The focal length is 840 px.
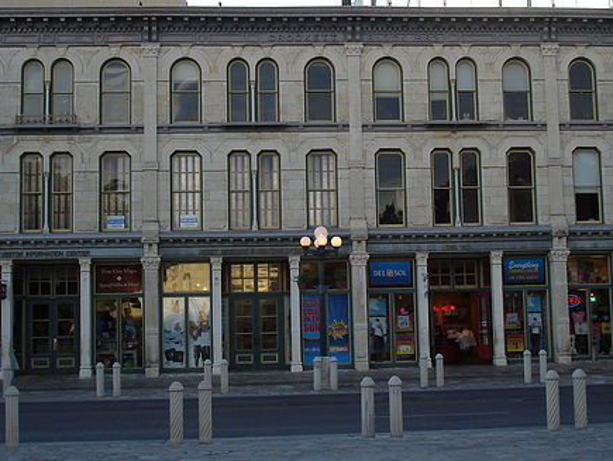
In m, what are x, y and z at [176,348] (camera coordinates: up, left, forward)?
(-4.21, 4.61, 29.93)

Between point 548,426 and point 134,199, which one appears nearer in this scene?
point 548,426

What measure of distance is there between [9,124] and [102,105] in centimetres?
329

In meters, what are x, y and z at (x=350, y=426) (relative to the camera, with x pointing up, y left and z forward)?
(-3.86, -0.86, 16.55)

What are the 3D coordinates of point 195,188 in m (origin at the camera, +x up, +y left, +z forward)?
(1.52, 4.00, 30.11)

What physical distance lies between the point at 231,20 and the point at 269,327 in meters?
11.2

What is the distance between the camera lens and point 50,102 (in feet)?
98.4

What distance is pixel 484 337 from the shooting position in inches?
1242

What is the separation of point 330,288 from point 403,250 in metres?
3.00

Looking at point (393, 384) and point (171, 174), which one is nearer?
point (393, 384)

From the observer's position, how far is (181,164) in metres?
30.2

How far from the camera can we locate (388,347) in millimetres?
30443

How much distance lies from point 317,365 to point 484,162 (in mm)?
11080

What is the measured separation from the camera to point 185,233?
29627 mm

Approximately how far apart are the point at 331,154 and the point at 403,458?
1917cm

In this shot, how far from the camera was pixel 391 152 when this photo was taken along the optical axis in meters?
30.6

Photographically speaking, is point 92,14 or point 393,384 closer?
point 393,384

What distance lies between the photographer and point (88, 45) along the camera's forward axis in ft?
98.9

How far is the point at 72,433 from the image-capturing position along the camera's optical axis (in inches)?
647

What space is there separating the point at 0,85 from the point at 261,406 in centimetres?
1651

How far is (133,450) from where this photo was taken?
13.8 meters
